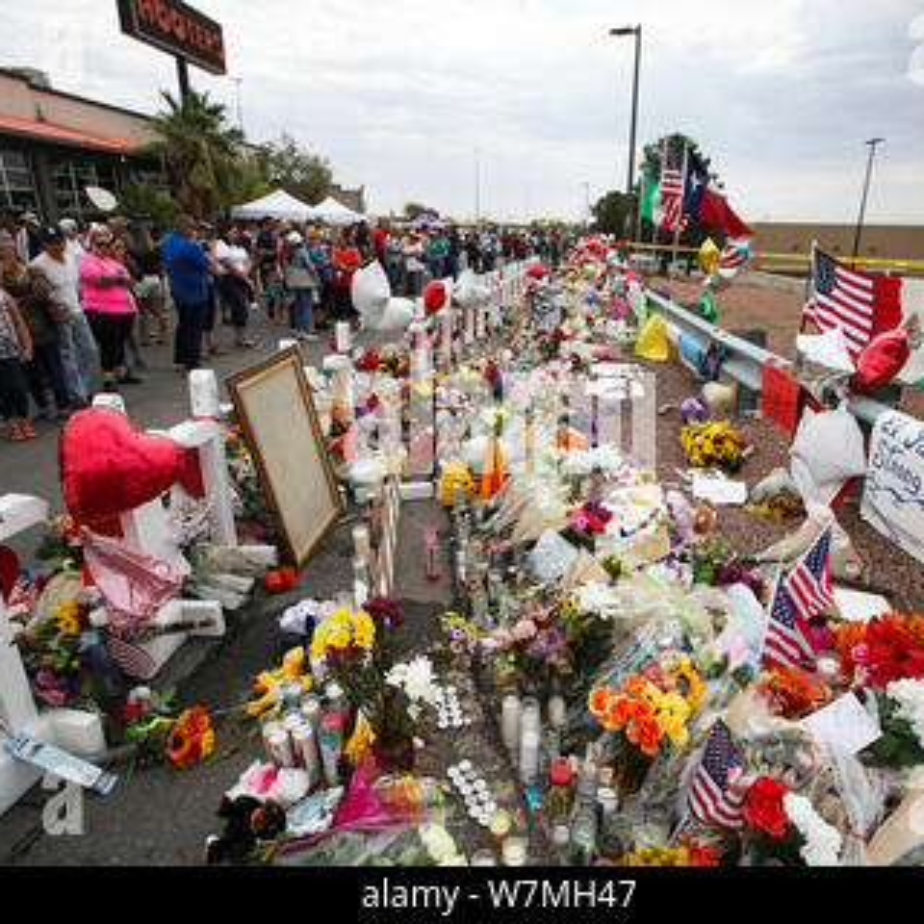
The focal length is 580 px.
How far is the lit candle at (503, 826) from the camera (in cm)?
208.8
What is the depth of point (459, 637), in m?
3.07
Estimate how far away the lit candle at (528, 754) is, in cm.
240.6
